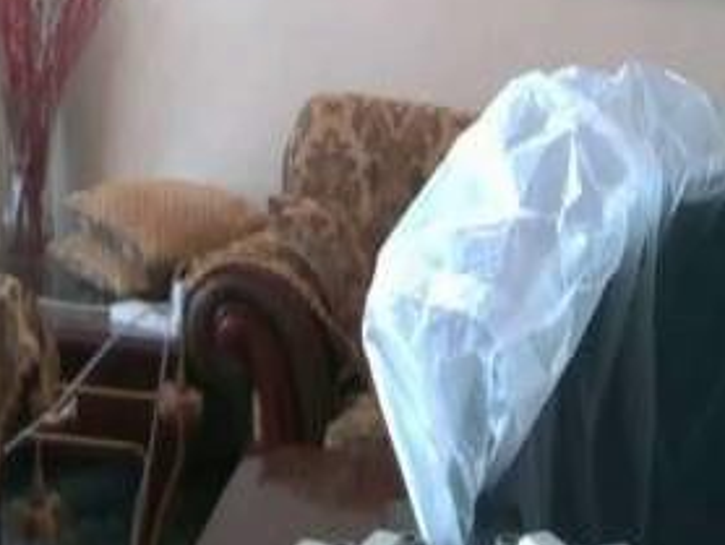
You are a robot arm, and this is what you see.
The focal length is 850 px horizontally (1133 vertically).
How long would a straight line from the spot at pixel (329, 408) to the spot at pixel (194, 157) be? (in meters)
1.1 m

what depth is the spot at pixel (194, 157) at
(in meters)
2.7 m

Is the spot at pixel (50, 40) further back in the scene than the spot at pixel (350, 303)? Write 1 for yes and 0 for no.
1

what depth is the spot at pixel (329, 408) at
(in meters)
1.8 m

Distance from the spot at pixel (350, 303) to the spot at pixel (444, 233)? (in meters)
1.7 m

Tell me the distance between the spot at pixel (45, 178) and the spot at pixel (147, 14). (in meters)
0.5 m

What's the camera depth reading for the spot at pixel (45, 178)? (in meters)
2.6 m

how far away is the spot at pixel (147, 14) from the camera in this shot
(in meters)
2.7 m

